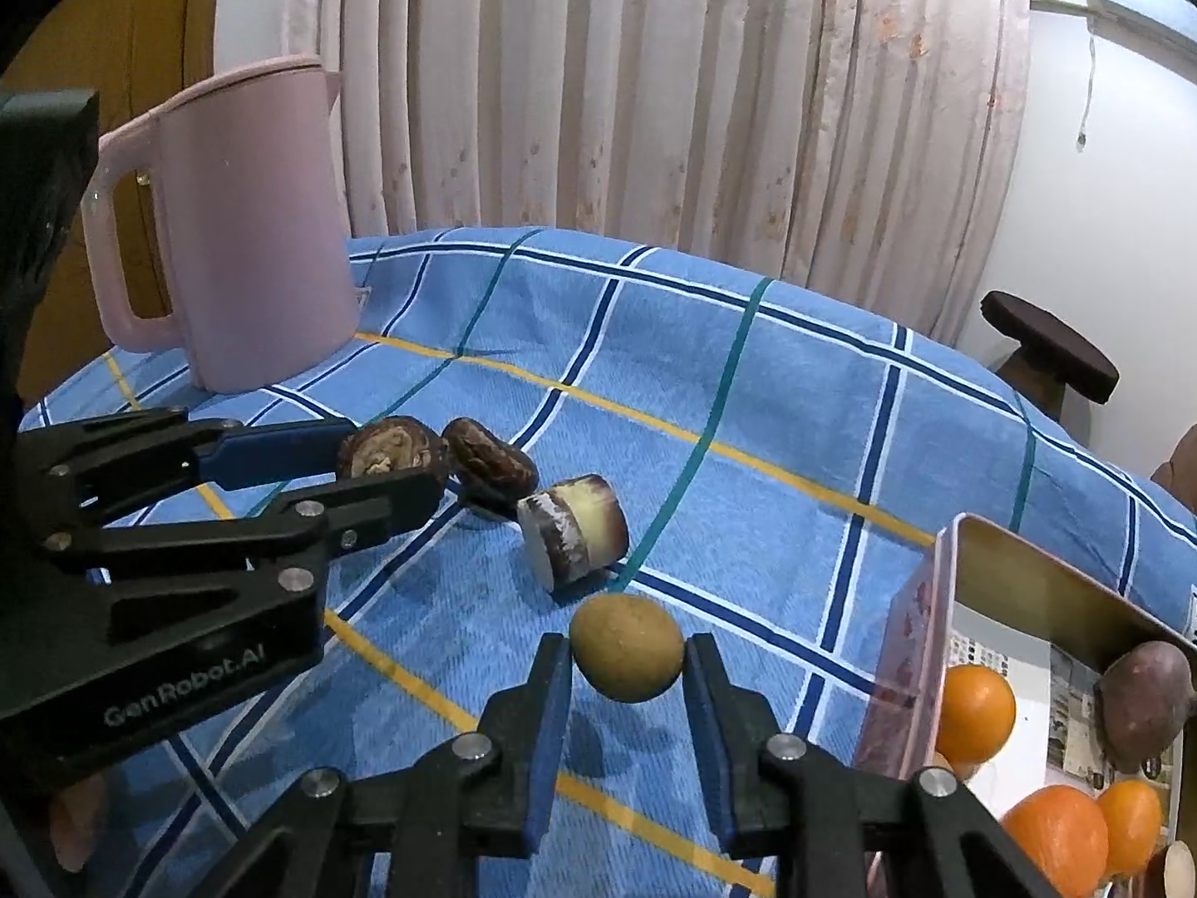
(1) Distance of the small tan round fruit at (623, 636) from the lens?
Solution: 0.110 meters
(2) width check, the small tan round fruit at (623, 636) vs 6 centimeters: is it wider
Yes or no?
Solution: No
